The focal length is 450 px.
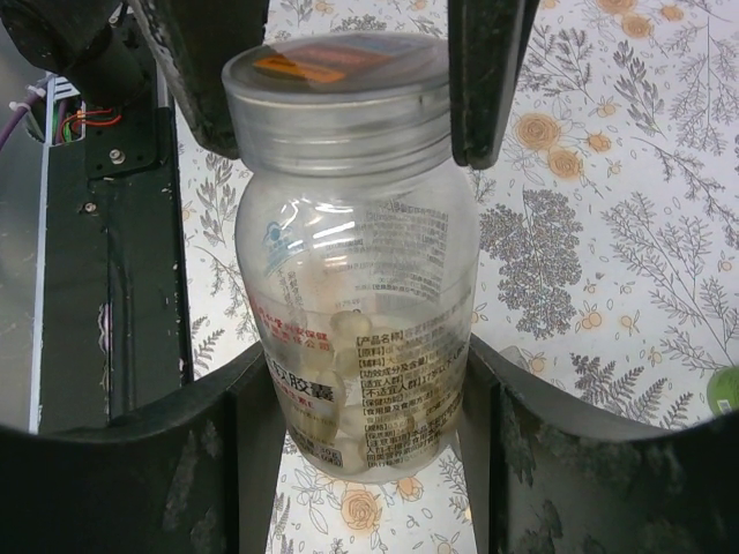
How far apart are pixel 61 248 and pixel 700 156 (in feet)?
1.898

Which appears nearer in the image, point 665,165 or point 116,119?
point 665,165

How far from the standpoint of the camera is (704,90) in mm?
415

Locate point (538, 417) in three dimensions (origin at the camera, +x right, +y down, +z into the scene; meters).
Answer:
(0.028, 0.023, 0.076)

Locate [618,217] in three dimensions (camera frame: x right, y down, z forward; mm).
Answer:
(208, -55, 382)

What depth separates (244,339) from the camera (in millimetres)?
373

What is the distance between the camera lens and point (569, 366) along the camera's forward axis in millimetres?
348

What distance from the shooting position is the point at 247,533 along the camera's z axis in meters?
0.096

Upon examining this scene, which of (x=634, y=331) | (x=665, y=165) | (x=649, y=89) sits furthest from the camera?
(x=649, y=89)

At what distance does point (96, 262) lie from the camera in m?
0.401

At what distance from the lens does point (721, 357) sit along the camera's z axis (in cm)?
34.1

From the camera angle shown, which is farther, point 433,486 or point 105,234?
point 105,234

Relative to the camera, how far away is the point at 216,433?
0.078 m

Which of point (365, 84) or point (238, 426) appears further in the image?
point (238, 426)

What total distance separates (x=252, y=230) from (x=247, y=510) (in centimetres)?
6.0

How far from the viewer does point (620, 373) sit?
34.3cm

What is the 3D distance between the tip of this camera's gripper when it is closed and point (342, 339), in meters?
0.067

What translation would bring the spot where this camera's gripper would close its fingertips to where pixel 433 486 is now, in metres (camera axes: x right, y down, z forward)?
(0.045, 0.130, 0.179)

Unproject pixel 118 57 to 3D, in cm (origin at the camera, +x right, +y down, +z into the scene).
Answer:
(-23.6, -20.7, 41.2)

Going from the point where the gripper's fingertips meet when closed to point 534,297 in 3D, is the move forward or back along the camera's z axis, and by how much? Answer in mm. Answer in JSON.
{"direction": "forward", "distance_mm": 217}

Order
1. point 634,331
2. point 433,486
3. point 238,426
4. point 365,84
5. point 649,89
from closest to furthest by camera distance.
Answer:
1. point 365,84
2. point 238,426
3. point 433,486
4. point 634,331
5. point 649,89

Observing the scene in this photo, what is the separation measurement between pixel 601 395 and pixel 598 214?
15.2cm

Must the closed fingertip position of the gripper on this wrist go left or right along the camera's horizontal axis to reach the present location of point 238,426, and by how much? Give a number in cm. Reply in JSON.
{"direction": "left", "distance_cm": 2.5}

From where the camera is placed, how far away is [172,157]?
1.424ft

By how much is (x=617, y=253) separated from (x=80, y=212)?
480 millimetres

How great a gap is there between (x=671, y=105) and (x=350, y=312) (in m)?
0.465

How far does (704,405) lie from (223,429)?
376 mm
